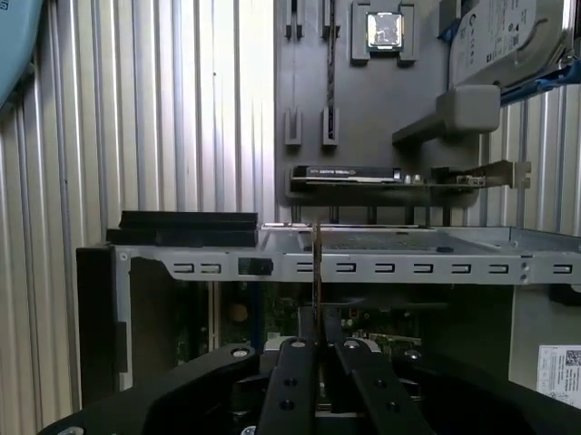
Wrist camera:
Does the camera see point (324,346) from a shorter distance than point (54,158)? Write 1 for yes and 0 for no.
1
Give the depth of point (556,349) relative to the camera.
0.225 m
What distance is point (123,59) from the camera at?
0.351 m
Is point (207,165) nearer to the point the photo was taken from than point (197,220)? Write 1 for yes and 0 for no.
0
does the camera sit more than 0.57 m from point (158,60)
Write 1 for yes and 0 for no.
0
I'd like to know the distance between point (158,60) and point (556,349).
0.405 m
